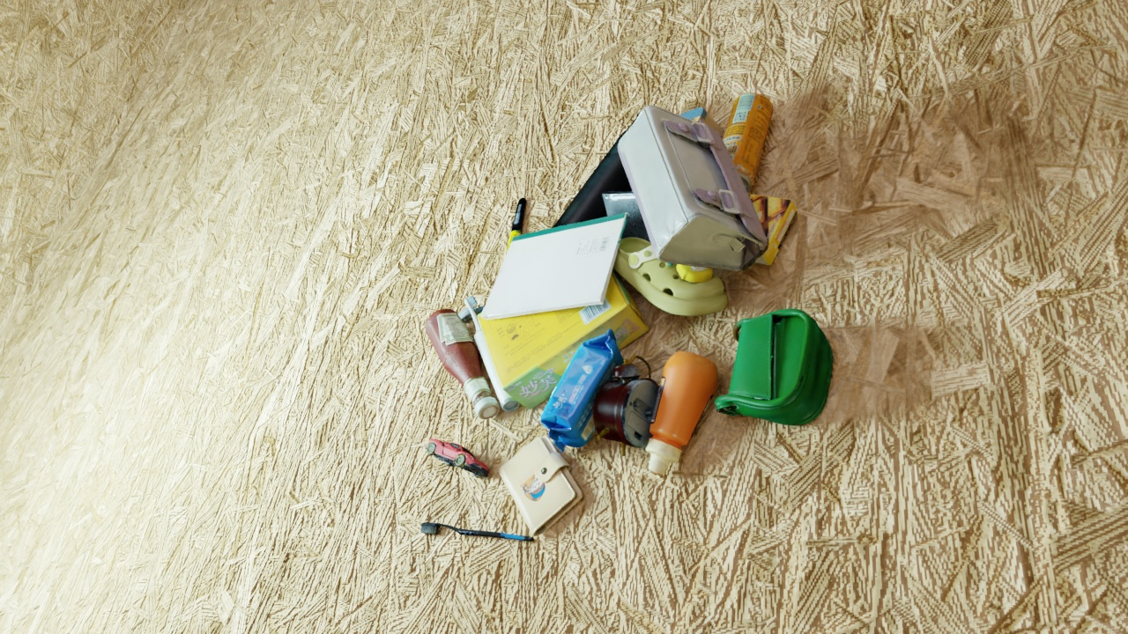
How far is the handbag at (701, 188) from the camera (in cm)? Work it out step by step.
Opposite edges: (652, 106), (721, 269)
True span ≈ 22.4 cm
Apparent span = √((721 - 652)² + (269 - 106)²) = 177 px
Focal length ≈ 810 px
Distance = focal length × true span / apparent span = 810 × 22.4 / 177 = 102.5 cm
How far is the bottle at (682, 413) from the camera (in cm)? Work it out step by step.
Opposite edges: (692, 352), (664, 475)
True span ≈ 15.0 cm
Apparent span = √((692 - 664)² + (475 - 352)²) = 126 px
Distance = focal length × true span / apparent span = 810 × 15.0 / 126 = 96.4 cm
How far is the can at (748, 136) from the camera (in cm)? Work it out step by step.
Opposite edges: (770, 101), (747, 189)
True span ≈ 12.8 cm
Apparent span = √((770 - 747)² + (189 - 101)²) = 91 px
Distance = focal length × true span / apparent span = 810 × 12.8 / 91 = 113.9 cm
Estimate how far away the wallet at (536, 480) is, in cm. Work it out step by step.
Opposite edges: (523, 446), (558, 518)
True span ≈ 10.3 cm
Apparent span = √((558 - 523)² + (518 - 446)²) = 80 px
Distance = focal length × true span / apparent span = 810 × 10.3 / 80 = 104.3 cm
